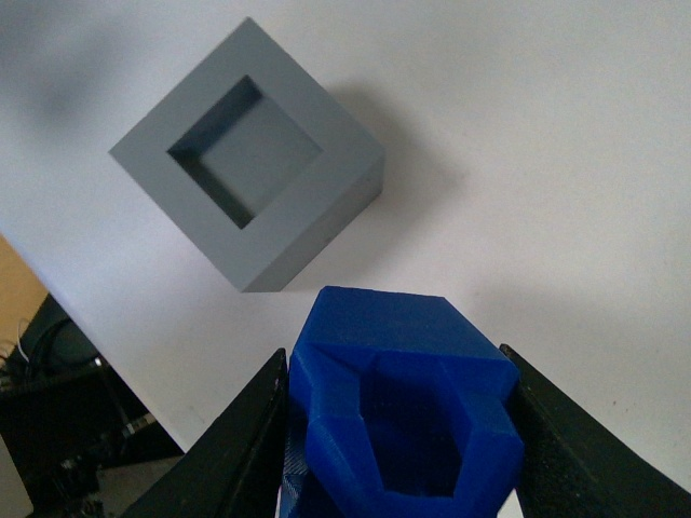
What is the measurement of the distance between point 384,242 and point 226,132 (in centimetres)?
11.8

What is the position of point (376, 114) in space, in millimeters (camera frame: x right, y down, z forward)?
(19, -96, 277)

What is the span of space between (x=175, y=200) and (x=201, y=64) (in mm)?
63

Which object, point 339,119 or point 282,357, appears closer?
point 282,357

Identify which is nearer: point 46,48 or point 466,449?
point 466,449

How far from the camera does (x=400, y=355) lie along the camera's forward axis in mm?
83

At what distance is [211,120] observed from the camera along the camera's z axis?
0.196 metres

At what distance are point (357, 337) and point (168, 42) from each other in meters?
0.285

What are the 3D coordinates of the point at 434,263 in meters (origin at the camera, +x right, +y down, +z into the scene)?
(0.055, 0.000, 0.270)

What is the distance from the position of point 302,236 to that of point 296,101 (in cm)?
6.0

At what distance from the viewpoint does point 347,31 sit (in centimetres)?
27.8

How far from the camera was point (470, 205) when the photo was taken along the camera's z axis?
0.272m

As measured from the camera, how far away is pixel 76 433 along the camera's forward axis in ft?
2.297

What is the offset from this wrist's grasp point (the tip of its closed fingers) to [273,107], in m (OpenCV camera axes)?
(-0.042, -0.097, 0.102)

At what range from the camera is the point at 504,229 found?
0.270m

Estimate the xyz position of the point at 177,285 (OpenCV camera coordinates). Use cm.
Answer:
(-10.7, 1.4, 27.3)

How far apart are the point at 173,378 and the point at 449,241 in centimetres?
19.4

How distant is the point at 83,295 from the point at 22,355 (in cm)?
87.9

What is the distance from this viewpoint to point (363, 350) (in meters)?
0.083

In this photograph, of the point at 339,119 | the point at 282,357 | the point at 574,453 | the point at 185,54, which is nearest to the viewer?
the point at 574,453

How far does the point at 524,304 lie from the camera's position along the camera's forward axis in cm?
26.5

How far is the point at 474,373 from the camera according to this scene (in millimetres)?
83

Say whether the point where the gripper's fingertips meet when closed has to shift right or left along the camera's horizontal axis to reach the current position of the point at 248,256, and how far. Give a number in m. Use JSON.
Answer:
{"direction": "left", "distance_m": 0.050}

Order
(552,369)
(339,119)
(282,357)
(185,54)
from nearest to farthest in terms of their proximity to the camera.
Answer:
(282,357)
(339,119)
(552,369)
(185,54)

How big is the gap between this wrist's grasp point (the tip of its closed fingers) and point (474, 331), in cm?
2.4

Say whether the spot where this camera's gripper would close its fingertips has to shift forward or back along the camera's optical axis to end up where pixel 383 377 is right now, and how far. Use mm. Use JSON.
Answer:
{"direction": "back", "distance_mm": 18}
